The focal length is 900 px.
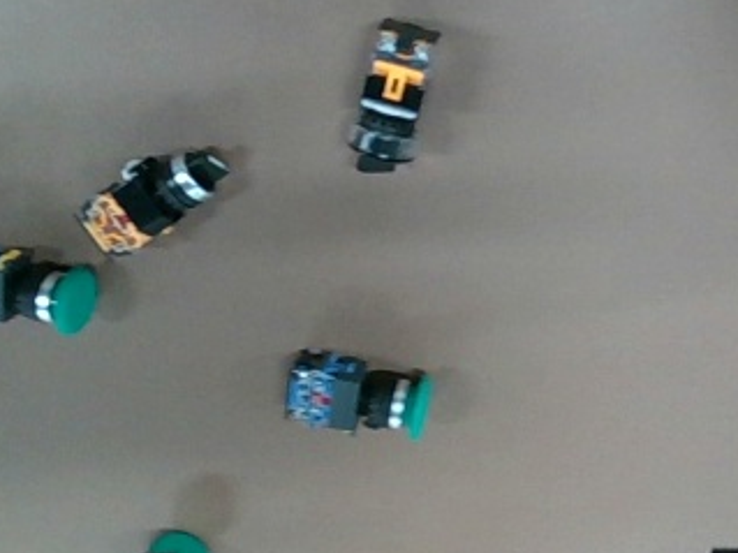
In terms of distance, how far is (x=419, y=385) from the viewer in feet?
1.681

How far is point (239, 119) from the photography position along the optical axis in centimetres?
48.8

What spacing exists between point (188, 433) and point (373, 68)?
0.262m

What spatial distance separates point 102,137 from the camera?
1.655 ft

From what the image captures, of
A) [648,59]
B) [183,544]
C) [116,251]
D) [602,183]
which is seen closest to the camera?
[648,59]

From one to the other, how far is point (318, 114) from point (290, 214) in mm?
59

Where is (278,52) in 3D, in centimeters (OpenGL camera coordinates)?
(-4.6, 11.6, -47.1)

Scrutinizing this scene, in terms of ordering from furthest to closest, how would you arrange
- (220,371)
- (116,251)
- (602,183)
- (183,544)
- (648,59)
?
(183,544)
(220,371)
(116,251)
(602,183)
(648,59)

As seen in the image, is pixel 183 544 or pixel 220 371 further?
pixel 183 544

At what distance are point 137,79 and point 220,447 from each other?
0.739 feet

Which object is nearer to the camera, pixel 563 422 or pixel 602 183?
pixel 602 183

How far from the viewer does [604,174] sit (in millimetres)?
467

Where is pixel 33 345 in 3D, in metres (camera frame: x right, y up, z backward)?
(-0.194, -0.040, -0.562)

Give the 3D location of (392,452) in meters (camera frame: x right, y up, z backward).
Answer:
(0.015, -0.107, -0.554)

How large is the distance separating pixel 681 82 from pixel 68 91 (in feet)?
1.058

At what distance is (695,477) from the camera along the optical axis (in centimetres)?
52.9

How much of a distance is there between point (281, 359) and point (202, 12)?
0.200 meters

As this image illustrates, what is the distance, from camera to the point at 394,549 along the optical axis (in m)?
0.581

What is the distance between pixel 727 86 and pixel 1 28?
37.8cm

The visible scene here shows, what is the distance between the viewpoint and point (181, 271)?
1.733 ft

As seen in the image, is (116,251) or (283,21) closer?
(283,21)

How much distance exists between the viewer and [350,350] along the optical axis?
1.744 feet

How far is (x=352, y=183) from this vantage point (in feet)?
1.614
